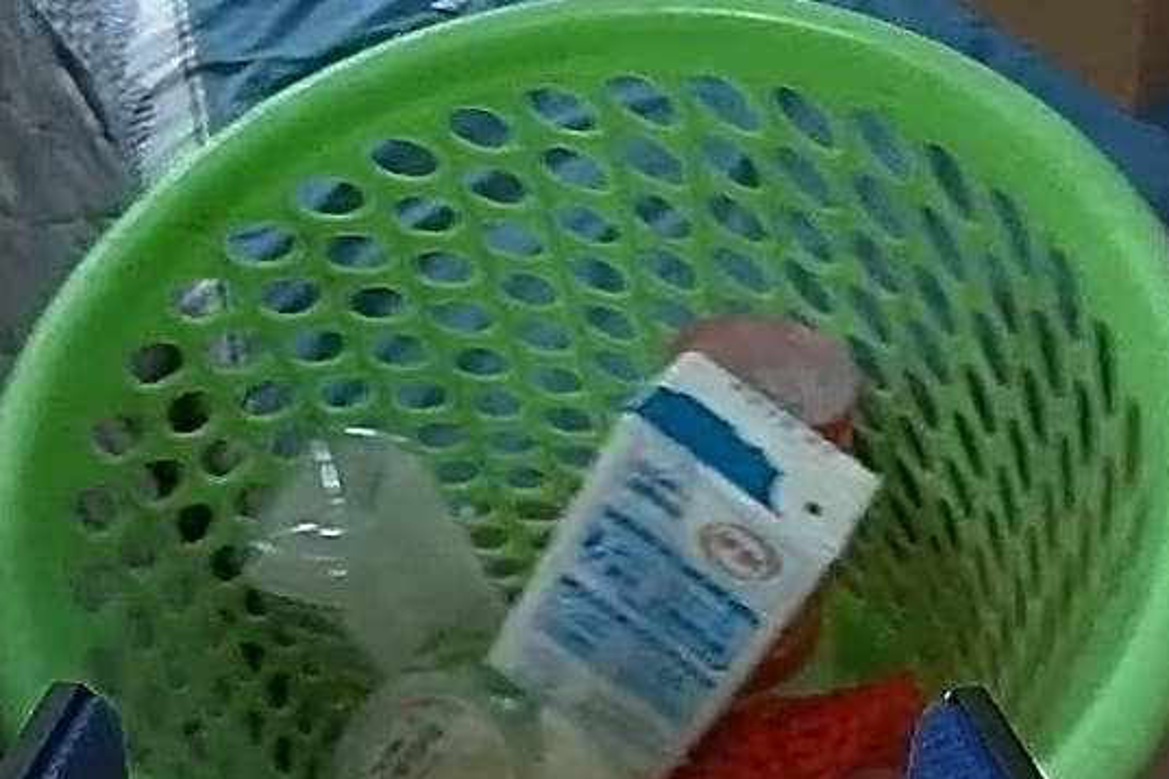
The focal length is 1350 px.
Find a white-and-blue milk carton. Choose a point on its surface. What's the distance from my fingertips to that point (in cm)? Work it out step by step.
Where the fingertips would meet: pixel (527, 728), depth ≈ 12.9 cm
White-and-blue milk carton: pixel (682, 569), depth ≈ 34.1 cm
Forward = object depth - fingertip depth = 34.1 - 12.9 = 21.2 cm
Right of the fingertips ≈ 4.2 cm
Down from the fingertips ≈ 1.8 cm
Distance = √(forward² + right² + down²) = √(21.2² + 4.2² + 1.8²) = 21.7 cm
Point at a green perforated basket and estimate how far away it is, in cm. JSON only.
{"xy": [617, 25], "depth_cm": 35.6}
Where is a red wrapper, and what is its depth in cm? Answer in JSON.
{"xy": [791, 764], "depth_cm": 36.8}
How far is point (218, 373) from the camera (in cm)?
35.6
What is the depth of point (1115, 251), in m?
0.268
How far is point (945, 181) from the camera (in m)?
0.325
